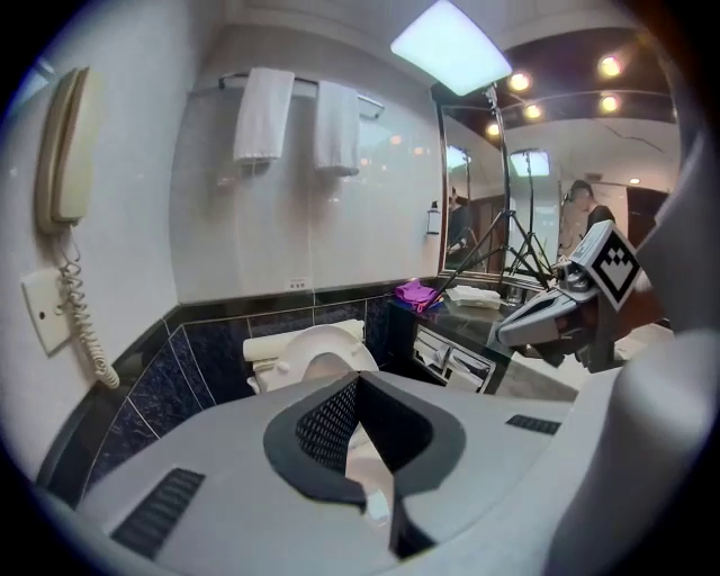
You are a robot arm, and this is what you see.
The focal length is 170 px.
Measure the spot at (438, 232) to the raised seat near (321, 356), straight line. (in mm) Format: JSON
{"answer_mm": 742}
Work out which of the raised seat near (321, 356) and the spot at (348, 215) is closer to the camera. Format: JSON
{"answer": "raised seat near (321, 356)"}
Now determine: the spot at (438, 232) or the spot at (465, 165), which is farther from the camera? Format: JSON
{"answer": "spot at (465, 165)"}
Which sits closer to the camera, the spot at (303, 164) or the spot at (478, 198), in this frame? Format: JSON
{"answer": "spot at (303, 164)"}
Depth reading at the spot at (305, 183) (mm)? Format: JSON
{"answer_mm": 506}
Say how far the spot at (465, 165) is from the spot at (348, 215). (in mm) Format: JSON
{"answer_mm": 1044}
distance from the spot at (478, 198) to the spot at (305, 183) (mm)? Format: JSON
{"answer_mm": 1213}
